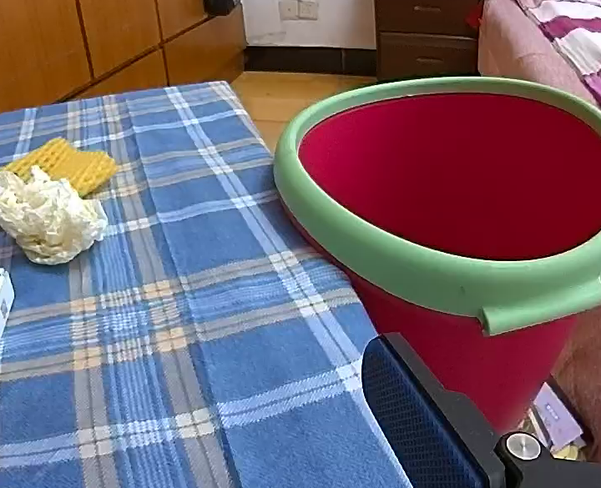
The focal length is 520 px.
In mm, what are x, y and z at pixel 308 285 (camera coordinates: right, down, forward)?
(4, 20, 255)

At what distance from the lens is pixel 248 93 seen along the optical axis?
2.100 m

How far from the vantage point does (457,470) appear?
77 millimetres

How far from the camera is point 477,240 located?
465 millimetres

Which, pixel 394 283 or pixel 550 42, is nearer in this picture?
pixel 394 283

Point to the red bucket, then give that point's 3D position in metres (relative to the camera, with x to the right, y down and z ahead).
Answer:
(456, 278), at (0.074, 0.017, 0.235)

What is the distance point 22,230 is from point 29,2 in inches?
37.91

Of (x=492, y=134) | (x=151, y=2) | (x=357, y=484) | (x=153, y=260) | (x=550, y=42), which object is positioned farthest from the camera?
(x=151, y=2)

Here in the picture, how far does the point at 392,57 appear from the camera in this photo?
1.830 meters

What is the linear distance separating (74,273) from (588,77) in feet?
3.006

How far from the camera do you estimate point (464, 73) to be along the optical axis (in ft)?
5.883

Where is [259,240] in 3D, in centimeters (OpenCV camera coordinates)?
(-2.3, -0.2, 28.7)

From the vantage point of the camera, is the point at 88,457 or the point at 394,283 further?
the point at 394,283

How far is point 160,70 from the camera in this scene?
1.554m

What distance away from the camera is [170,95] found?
49.9 cm

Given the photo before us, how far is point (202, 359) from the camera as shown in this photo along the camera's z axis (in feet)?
0.701

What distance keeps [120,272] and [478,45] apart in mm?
1700

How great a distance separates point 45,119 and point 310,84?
5.954 feet
